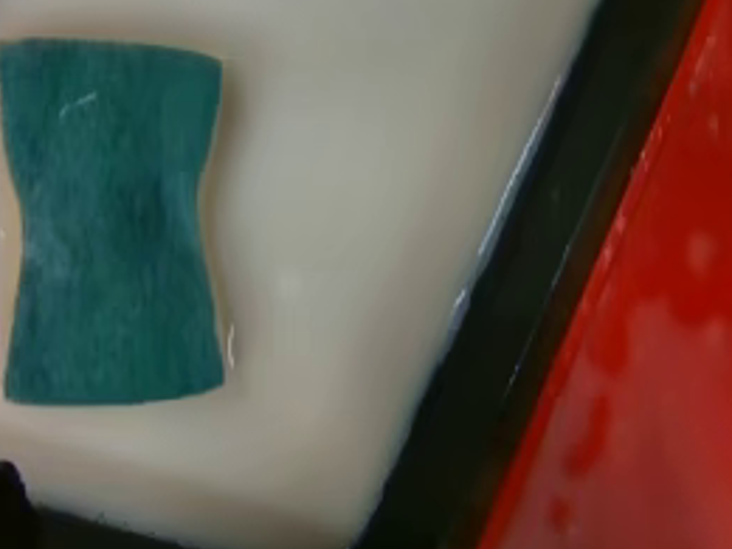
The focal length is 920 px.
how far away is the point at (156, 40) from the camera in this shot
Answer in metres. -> about 0.250 metres
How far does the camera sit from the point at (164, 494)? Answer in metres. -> about 0.269 metres
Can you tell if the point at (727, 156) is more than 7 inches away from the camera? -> yes
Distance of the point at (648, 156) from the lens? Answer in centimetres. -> about 29.5 centimetres
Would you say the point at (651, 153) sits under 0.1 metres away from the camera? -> no
